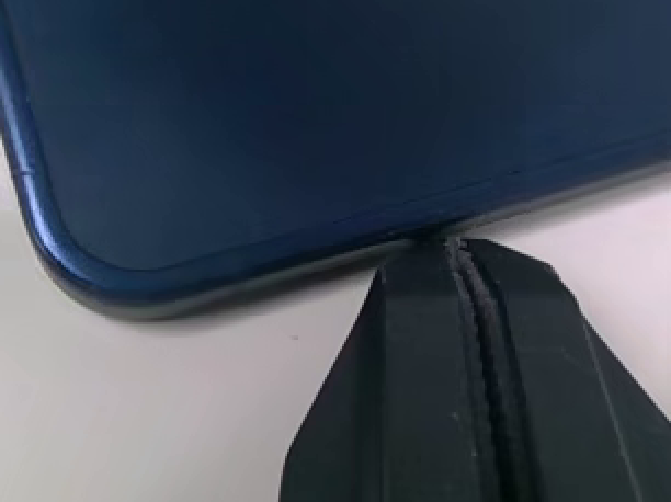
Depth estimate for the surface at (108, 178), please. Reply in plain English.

It's roughly 9.0 centimeters from the lens.

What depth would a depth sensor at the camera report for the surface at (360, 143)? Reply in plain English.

Looks like 9.6 centimeters.

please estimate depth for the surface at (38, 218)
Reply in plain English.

The depth is 8.8 centimeters.

